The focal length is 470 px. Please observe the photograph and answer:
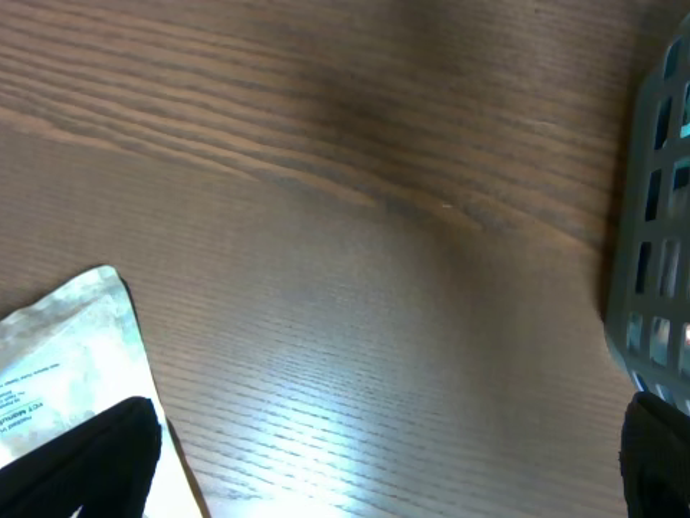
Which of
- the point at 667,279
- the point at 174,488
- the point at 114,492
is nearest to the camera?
the point at 114,492

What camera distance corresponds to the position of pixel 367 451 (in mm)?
277

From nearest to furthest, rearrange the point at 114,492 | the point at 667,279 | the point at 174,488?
the point at 114,492
the point at 667,279
the point at 174,488

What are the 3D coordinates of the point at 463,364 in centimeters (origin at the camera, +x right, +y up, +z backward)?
(7.1, -6.3, -27.7)

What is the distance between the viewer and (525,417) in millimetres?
276

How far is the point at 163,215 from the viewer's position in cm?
28.0

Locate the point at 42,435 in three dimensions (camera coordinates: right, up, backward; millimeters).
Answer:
(-155, -91, -241)

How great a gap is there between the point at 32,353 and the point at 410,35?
275mm

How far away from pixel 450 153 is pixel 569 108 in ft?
0.26

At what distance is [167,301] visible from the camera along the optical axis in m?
0.28

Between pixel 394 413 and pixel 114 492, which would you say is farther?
pixel 394 413

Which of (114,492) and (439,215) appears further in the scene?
(439,215)

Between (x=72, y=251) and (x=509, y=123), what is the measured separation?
273mm

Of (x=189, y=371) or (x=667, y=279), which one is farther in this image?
(x=189, y=371)

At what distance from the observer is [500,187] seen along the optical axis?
0.912 feet

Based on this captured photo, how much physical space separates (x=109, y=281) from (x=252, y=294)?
84mm

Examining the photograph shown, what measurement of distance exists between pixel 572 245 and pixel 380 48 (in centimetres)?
16.6

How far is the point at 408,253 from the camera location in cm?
27.8

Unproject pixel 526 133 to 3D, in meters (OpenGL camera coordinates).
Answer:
(0.110, 0.076, -0.278)

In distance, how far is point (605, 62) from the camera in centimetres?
27.8

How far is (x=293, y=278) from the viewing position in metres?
0.28

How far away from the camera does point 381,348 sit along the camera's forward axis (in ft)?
0.91

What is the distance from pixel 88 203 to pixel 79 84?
0.07 meters
